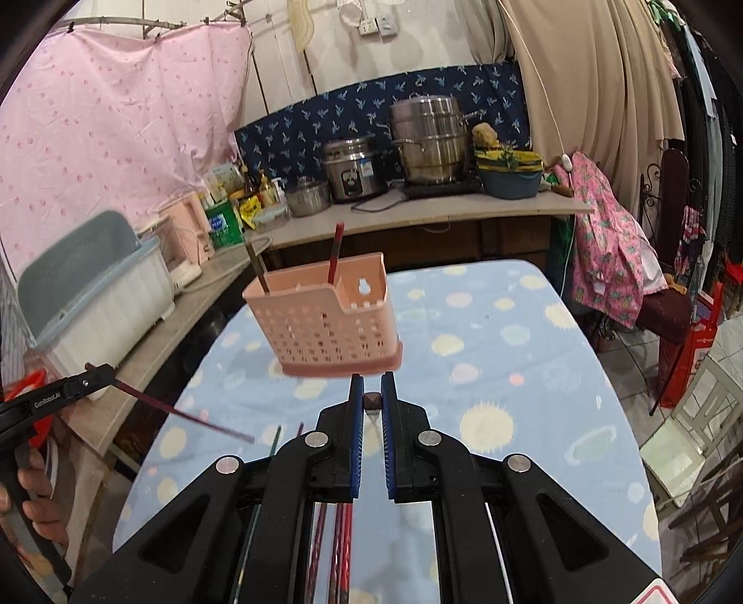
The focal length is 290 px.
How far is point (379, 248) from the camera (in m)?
0.95
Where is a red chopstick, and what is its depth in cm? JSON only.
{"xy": [342, 225], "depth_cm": 26.9}
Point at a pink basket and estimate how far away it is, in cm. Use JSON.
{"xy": [323, 330], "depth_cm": 35.7}
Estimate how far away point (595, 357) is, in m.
0.30
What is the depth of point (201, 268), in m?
0.81
